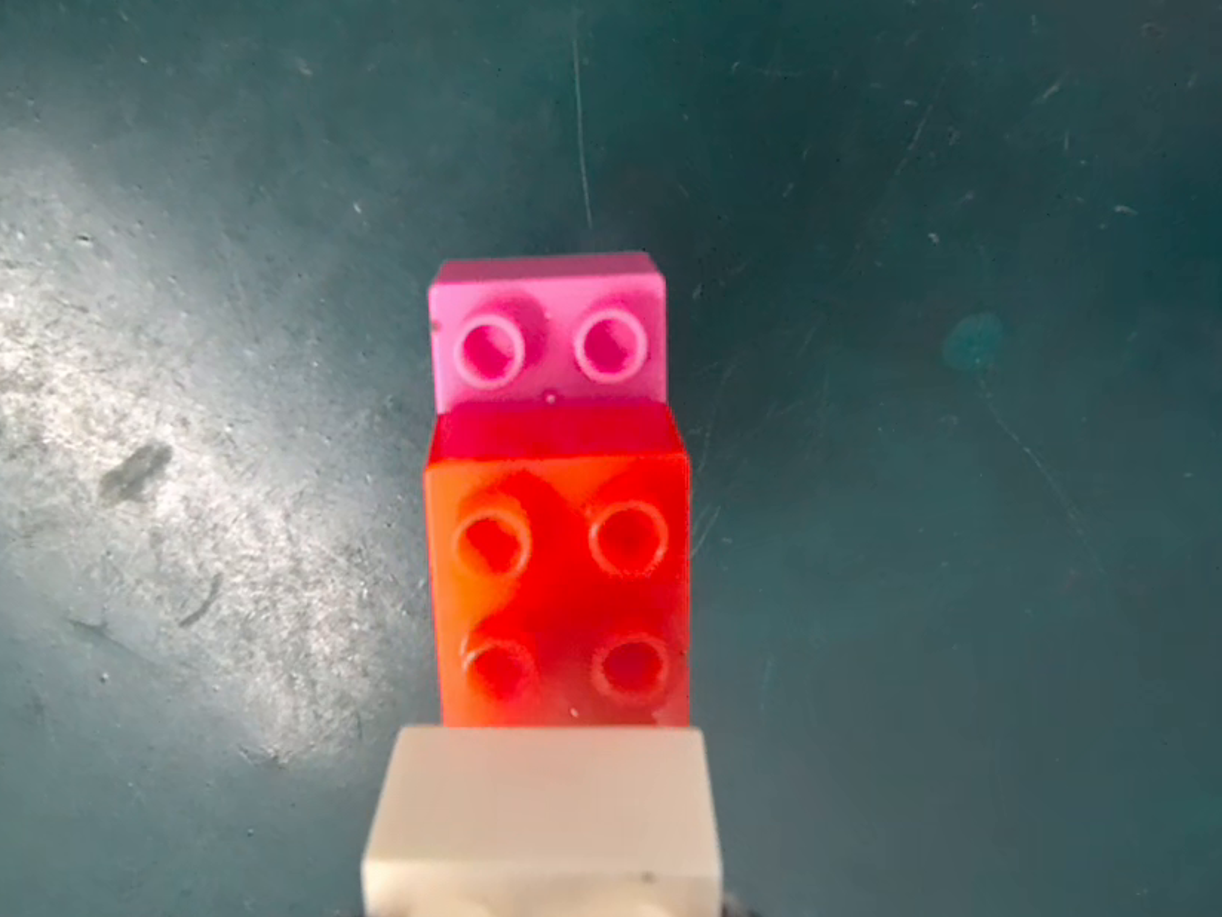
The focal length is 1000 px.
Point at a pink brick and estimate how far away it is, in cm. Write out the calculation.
Position in the image: (542, 328)
Edges: (432, 338), (665, 326)
Span in pixels = √((665 - 432)² + (338 - 326)²) = 233 px
Actual span ≈ 3.2 cm
Depth = focal length × actual span / span in pixels = 1000 × 3.2 / 233 = 13.7 cm
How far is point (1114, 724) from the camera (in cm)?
26.7
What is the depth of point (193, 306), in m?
0.236
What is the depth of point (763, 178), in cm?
23.0
